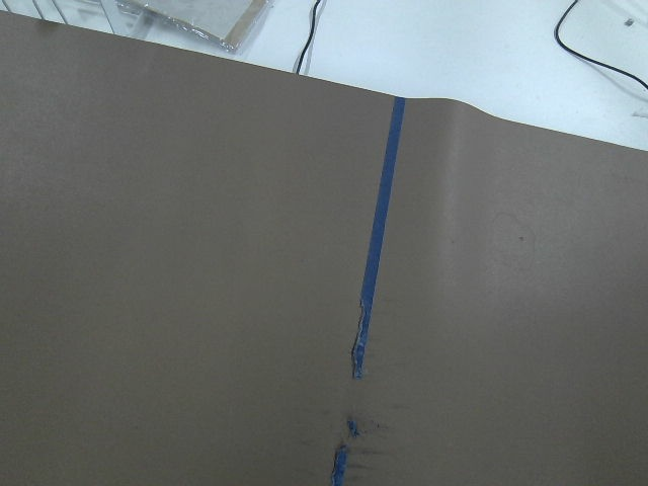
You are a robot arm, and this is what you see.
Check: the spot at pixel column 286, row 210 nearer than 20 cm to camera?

No

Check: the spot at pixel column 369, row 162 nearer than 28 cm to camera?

No

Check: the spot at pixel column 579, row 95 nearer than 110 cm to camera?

Yes

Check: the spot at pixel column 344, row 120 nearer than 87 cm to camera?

Yes

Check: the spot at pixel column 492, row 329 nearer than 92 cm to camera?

Yes

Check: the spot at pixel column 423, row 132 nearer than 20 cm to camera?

No

